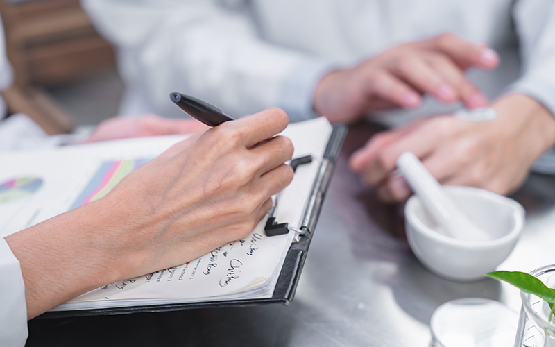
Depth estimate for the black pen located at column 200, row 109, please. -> Around 29.1cm
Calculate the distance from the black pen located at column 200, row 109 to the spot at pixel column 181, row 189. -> Around 5.2cm
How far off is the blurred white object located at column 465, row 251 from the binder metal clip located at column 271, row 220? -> Around 13.4cm
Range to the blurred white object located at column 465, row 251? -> Around 34.6cm
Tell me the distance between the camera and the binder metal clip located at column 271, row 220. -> Around 32.9cm
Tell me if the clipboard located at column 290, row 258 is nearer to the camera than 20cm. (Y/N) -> N
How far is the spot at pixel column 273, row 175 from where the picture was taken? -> Around 32.9cm
